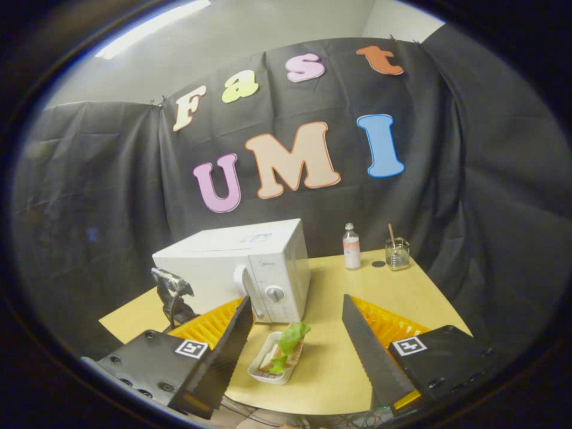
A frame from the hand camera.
Looking at this photo, would you say pixel [187, 156] is nearer to the camera than pixel [338, 133]?
no

What's the depth to pixel [255, 106]?
0.757 m

what depth is pixel [255, 151] at
0.792 m

closer one? pixel [213, 202] / pixel [397, 205]
pixel [397, 205]

Estimate how far pixel [397, 205] lies from pixel [246, 134] in the physical scene.
0.740 m

